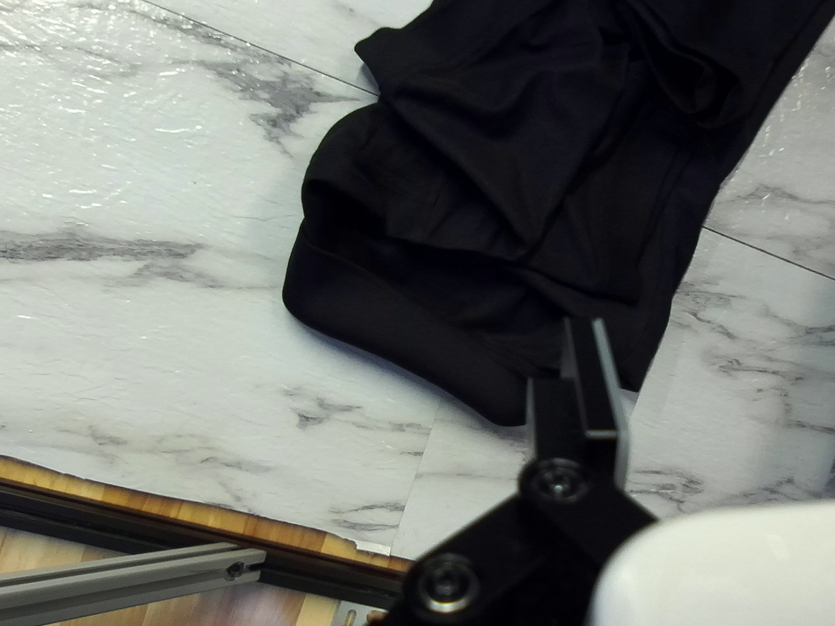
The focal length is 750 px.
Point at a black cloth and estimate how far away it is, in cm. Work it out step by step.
Pixel: (582, 76)
Endpoints: (386, 28), (710, 201)
Size in the image = √((710 − 386)² + (201 − 28)²) = 367 px
True size ≈ 23.5 cm
Distance = focal length × true size ÷ size in the image = 750 × 23.5 ÷ 367 = 48.0 cm
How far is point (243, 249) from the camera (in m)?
0.444
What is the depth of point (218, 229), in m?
0.439
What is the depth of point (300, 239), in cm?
42.8
